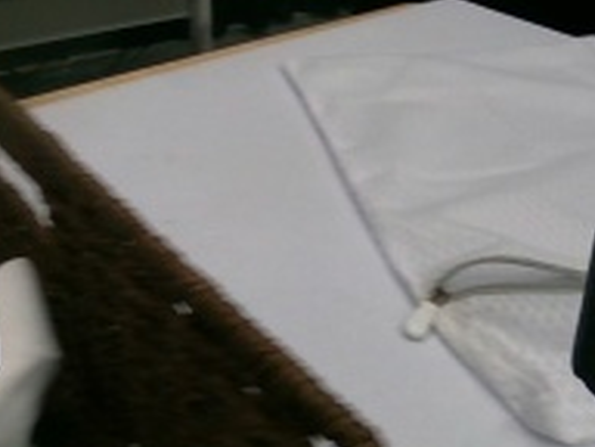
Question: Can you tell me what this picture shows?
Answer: A white mesh-like fabric item with a cord and toggle lies on a white tabletop, beside a fuzzy dark brown fabric with white bits on it.

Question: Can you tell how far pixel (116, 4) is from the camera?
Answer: Around 175.3 centimetres.

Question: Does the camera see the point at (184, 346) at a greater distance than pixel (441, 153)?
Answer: No.

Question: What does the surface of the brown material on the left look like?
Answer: Fuzzy, with small white flecks

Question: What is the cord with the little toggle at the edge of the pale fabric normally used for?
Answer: It is normally used to pull an opening closed and keep it shut.

